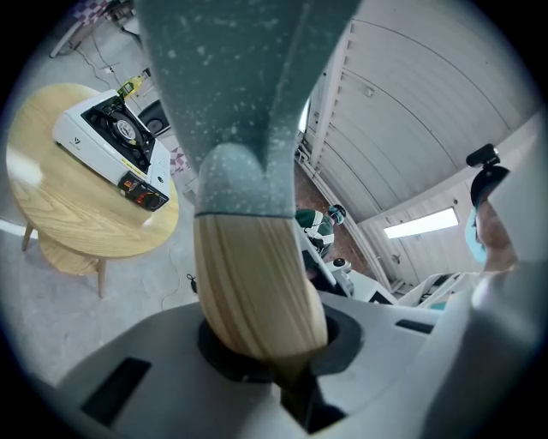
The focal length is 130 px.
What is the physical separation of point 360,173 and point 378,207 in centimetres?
72.9

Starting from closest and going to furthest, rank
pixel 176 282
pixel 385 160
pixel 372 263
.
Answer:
pixel 176 282, pixel 385 160, pixel 372 263

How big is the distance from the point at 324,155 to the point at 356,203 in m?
1.379

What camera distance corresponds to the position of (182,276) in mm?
1107

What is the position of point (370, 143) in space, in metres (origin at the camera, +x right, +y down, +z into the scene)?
(1.501, -1.207, 1.601)

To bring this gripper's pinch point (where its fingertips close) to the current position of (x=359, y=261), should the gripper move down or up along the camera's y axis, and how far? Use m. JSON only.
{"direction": "down", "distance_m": 0.971}

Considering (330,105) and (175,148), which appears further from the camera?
(330,105)

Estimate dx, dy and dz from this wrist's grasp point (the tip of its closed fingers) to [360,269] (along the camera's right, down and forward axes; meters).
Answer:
(2.051, 1.179, 2.599)

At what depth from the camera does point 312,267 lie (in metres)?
0.110

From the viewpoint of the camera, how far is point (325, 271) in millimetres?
107

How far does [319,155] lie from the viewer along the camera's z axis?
118.45 inches

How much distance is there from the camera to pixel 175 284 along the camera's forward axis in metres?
0.967

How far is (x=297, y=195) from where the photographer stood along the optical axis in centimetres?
326.7

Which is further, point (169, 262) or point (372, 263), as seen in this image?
point (372, 263)

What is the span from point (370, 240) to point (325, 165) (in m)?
2.153

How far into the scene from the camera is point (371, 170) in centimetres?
187.3

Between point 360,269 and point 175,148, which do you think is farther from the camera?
point 360,269

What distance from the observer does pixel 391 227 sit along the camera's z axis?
159.4 cm

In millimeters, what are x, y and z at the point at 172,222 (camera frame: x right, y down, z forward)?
(-362, 11, 380)

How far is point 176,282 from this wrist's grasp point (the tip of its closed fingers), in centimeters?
142.5

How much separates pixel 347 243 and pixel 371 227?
2.265ft

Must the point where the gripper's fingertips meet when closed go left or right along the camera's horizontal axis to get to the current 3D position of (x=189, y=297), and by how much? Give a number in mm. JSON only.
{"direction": "left", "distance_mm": 860}

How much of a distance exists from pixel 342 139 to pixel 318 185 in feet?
4.124

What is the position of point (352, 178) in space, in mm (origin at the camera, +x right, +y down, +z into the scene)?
(1618, -861, 2429)

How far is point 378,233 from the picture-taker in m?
2.335

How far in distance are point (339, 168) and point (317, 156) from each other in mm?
688

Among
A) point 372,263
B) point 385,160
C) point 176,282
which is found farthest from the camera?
point 372,263
